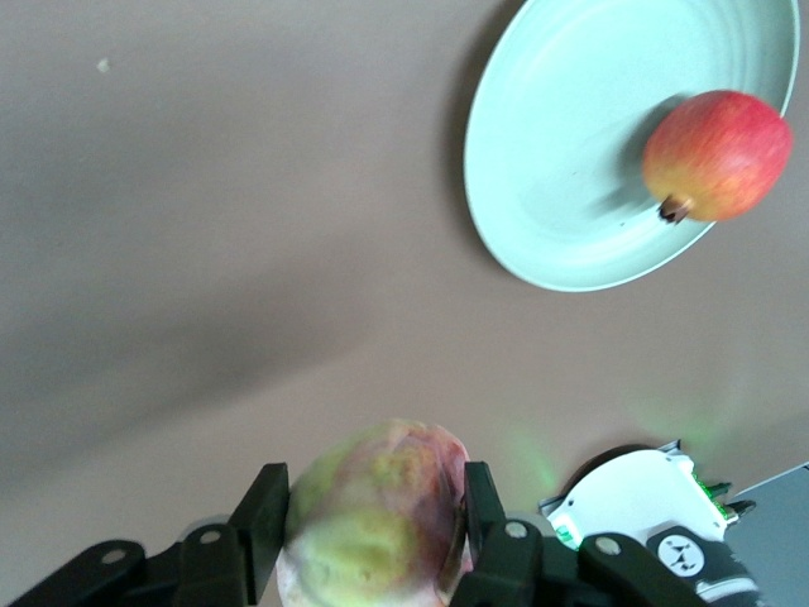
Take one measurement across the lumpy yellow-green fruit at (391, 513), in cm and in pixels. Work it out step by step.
True span: about 5.1 cm
Edge pixels: (287, 513), (462, 513)
Span in pixels = 462 - 287 = 175 px
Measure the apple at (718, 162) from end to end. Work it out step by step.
True span: about 7.5 cm
Edge pixels: (670, 114), (757, 201)
Span in pixels = sqrt((757 - 670)^2 + (201 - 114)^2) = 123 px
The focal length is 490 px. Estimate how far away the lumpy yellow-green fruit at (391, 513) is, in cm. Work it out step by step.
Depth = focal length * true span / span in pixels = 490 * 5.1 / 175 = 14.3 cm
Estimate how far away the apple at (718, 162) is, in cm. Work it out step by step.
Depth = focal length * true span / span in pixels = 490 * 7.5 / 123 = 29.9 cm
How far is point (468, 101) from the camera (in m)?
0.291
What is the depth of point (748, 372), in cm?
53.2
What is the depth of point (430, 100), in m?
0.285
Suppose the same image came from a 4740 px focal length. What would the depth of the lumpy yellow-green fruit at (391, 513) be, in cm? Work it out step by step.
Depth = focal length * true span / span in pixels = 4740 * 5.1 / 175 = 138.1 cm
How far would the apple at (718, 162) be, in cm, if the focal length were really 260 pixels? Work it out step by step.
Depth = focal length * true span / span in pixels = 260 * 7.5 / 123 = 15.9 cm
